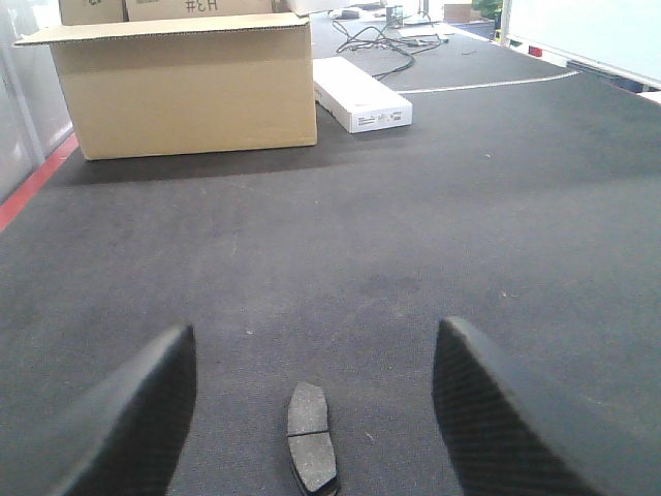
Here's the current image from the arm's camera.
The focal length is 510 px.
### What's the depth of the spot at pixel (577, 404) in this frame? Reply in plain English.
Approximately 8.6 centimeters.

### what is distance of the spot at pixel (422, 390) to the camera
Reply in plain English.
Estimated at 44.7 centimeters.

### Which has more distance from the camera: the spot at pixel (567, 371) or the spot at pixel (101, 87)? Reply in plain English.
The spot at pixel (101, 87) is deeper.

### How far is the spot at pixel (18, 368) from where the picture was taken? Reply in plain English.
49.8 centimeters.

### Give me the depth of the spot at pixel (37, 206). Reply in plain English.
Its depth is about 83.3 centimeters.

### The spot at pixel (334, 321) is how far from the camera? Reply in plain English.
The depth is 53.3 centimeters.

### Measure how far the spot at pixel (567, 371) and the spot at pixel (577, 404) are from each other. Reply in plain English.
Somewhere around 42.2 centimeters.

